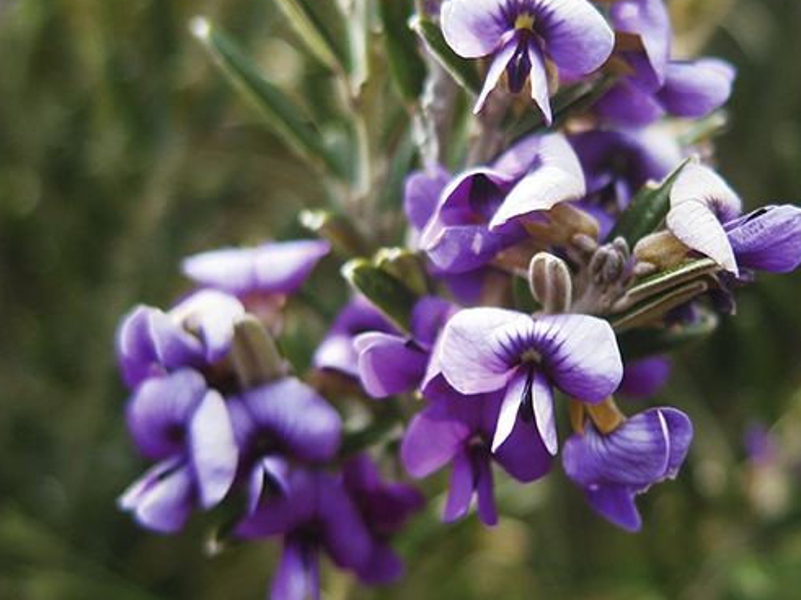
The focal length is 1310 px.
[INFO] longest extent of the purple flower at [529, 364]: 1 cm
[INFO] length (the flower petal at [256, 266]): 1 cm
